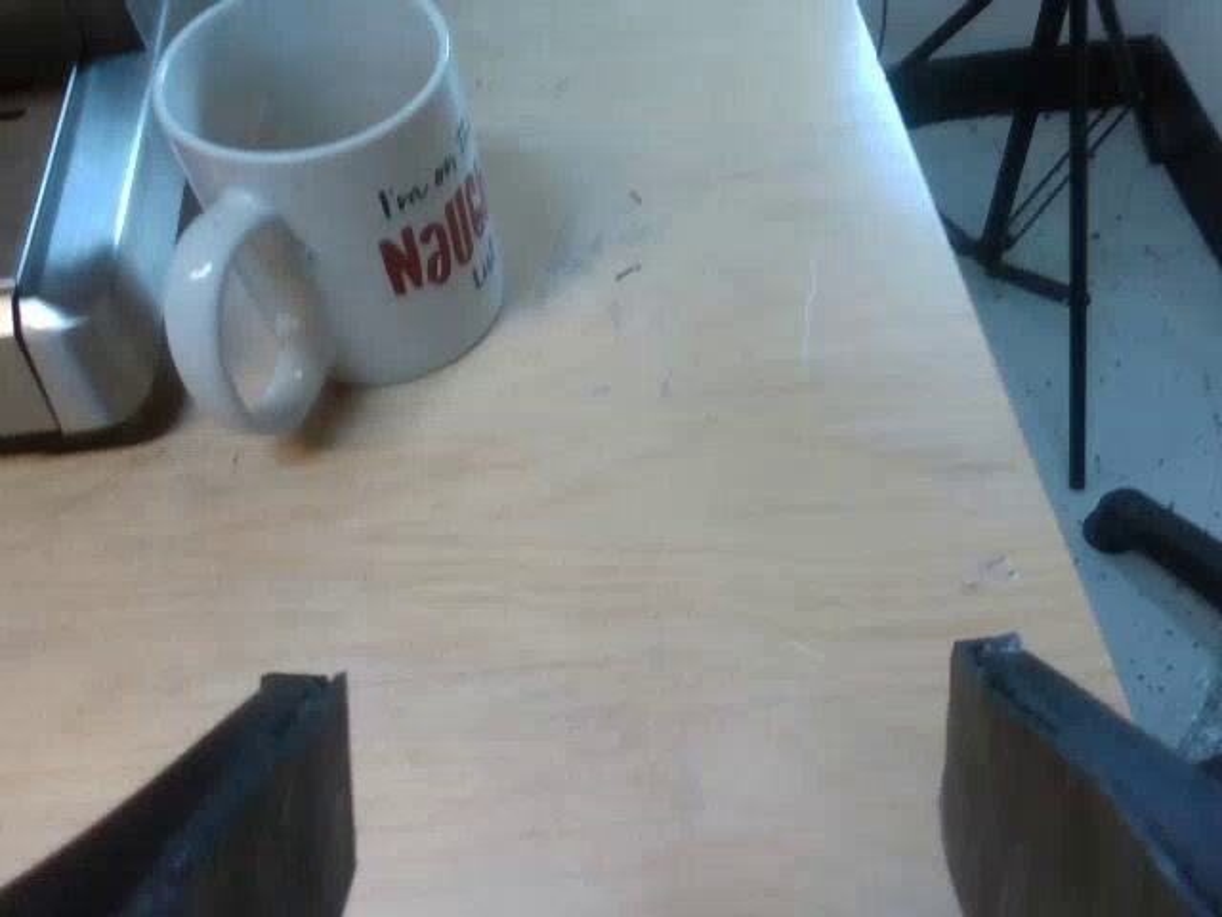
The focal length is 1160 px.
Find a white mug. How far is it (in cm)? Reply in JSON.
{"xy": [316, 123], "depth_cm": 37.4}
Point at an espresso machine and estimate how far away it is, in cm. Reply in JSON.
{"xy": [96, 195], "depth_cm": 36.1}
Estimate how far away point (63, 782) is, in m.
0.307
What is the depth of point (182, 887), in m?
0.075
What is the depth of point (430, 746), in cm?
30.6
